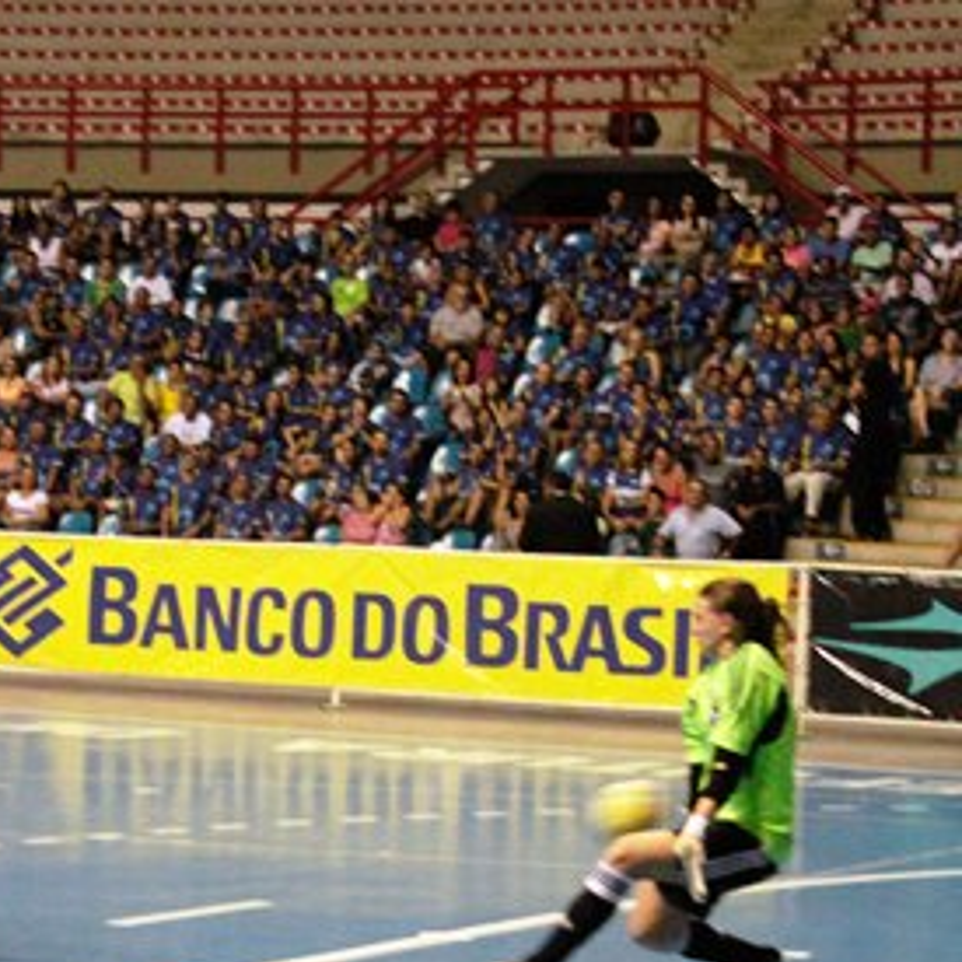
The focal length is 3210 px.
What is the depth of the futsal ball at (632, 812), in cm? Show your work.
Endpoints: (590, 809), (665, 809)
Actual span ≈ 27.3 cm
Span in the image = 665 − 590 = 75 px
Distance from the camera = focal length × actual span ÷ span in the image = 3210 × 27.3 ÷ 75 = 1168.4 cm
